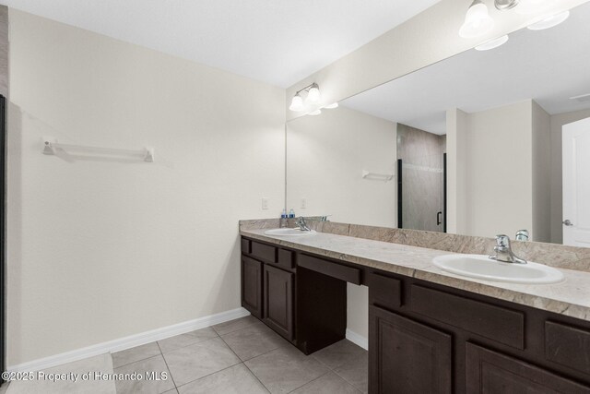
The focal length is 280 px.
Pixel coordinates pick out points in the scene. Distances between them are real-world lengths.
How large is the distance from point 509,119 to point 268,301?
2.00m

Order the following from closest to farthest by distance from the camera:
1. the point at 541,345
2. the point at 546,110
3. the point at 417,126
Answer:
the point at 541,345
the point at 546,110
the point at 417,126

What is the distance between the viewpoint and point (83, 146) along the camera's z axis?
6.57 feet

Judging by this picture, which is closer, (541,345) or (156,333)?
(541,345)

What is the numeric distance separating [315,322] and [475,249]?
1166 mm

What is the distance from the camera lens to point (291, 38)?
6.90 ft

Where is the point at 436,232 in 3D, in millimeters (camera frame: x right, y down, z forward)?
(871, 216, 1739)

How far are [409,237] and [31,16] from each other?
2.89m

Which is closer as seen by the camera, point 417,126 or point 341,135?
point 417,126

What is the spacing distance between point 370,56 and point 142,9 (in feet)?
5.19

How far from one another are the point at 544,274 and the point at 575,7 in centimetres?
116

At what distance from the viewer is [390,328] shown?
1354 mm

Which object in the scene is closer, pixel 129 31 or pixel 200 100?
pixel 129 31

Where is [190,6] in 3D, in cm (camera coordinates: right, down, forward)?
(-66, -120, 179)

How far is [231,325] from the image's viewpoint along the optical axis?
2.54 meters

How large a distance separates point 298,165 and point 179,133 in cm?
114

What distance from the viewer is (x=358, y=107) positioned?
2.27 meters

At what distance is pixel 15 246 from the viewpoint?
180 centimetres

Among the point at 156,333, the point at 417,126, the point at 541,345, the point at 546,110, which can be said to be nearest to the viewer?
the point at 541,345

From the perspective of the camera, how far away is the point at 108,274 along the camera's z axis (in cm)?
210

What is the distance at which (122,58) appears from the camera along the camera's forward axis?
2.15 meters

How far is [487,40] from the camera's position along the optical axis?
4.89 feet

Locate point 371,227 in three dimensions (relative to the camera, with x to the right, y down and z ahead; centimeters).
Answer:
(58, 23, 215)
